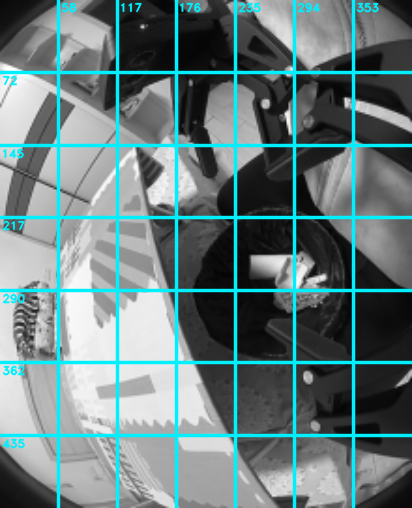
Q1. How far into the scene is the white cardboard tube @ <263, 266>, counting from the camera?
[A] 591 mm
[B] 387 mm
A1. B

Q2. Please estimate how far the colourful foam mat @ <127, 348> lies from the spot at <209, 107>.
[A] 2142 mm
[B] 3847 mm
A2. A

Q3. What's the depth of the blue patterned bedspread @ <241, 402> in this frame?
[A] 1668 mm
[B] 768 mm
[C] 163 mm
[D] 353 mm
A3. D

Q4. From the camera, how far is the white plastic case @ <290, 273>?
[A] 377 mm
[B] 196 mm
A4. A

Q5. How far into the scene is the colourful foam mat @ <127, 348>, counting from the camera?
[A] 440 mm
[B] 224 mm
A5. B

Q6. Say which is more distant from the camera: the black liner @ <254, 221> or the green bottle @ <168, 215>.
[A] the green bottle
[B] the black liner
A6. A

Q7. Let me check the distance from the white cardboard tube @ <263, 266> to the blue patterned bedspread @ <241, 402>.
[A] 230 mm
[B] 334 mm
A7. B

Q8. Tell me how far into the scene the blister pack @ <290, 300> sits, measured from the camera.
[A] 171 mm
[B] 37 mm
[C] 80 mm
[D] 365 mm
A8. D

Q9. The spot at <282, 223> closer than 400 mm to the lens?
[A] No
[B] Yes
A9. B

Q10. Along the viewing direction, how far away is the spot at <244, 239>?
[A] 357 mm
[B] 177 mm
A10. A

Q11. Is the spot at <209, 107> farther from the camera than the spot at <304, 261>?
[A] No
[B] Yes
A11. B

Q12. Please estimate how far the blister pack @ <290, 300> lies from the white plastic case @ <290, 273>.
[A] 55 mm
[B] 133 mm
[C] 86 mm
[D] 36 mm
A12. A

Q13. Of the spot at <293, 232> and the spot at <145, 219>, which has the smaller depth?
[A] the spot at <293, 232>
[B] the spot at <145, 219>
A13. B

